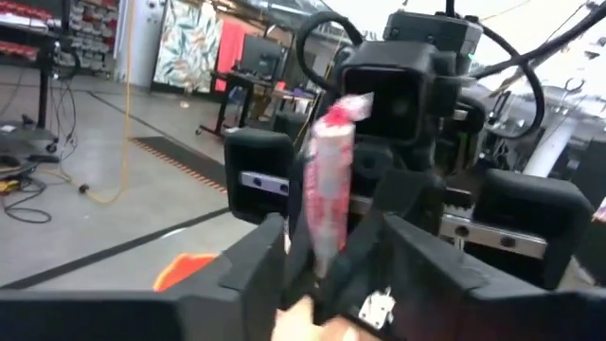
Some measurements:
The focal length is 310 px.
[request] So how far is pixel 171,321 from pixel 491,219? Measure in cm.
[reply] 16.3 centimeters
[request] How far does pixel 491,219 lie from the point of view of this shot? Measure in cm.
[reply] 15.6 centimeters
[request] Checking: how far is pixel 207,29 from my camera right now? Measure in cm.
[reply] 559.6 centimeters
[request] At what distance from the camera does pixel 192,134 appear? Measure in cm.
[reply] 417.9 centimeters
